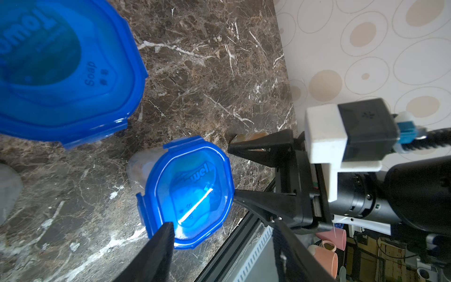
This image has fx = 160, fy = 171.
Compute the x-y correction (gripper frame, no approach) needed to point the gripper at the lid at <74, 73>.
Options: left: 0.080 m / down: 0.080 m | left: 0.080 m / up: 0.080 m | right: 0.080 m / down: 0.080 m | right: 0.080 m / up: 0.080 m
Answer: left: 0.080 m / up: 0.080 m
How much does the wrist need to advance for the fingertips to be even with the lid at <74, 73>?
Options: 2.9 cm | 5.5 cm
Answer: 2.9 cm
